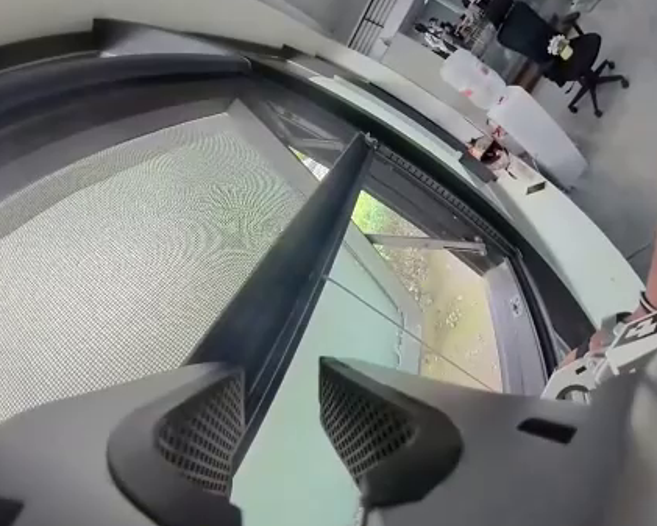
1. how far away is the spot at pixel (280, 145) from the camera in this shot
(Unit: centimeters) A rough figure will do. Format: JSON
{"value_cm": 50}
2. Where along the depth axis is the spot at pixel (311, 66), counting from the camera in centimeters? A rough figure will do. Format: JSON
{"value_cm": 166}
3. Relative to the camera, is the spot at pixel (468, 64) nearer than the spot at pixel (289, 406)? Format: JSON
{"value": false}
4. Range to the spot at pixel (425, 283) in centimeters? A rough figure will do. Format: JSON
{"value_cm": 68}
